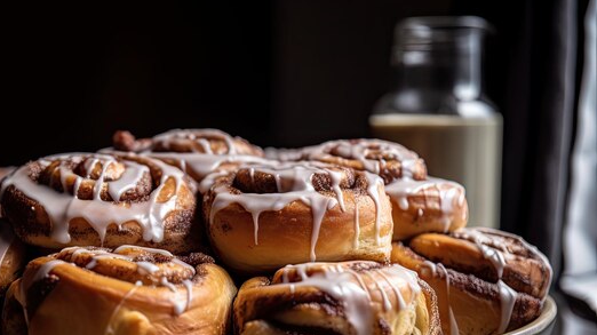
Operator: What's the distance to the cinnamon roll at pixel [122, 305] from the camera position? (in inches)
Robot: Estimated at 20.6 inches.
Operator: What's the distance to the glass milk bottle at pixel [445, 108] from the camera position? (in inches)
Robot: Estimated at 31.5 inches.
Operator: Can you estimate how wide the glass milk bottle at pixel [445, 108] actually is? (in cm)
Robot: Something like 6.9 centimetres.
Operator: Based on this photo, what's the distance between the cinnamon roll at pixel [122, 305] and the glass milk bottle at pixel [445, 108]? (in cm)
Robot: About 34.0 centimetres.
